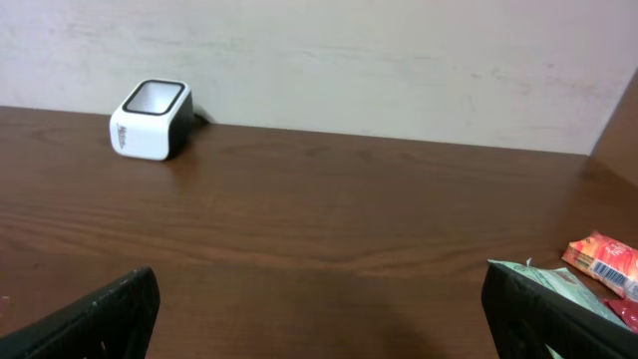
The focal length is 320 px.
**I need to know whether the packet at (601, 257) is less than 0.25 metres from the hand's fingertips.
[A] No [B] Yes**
A

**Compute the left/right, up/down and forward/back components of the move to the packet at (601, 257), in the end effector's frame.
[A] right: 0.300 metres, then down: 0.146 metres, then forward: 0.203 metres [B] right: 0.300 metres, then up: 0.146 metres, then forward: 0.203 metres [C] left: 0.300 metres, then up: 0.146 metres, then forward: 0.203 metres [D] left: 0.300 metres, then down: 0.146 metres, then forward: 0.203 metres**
A

